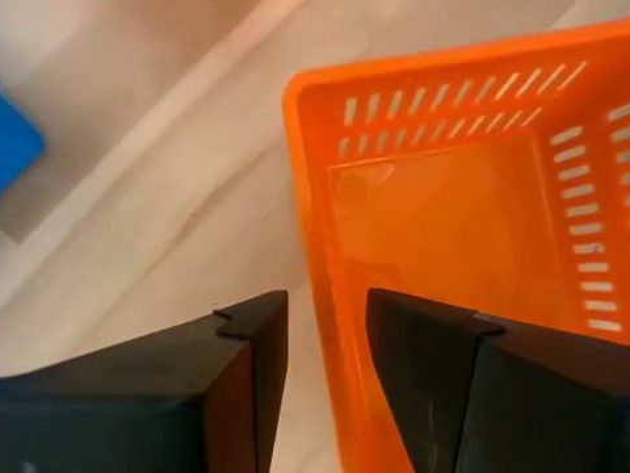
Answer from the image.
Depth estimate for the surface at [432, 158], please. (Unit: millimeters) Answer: 180 millimeters
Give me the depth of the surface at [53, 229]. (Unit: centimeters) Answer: 16.8 centimeters
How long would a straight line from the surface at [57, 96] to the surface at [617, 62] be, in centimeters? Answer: 20.5 centimeters
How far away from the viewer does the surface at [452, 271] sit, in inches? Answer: 7.0 inches
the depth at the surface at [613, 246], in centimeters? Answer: 16.2 centimeters
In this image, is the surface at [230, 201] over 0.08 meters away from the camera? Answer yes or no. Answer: Yes
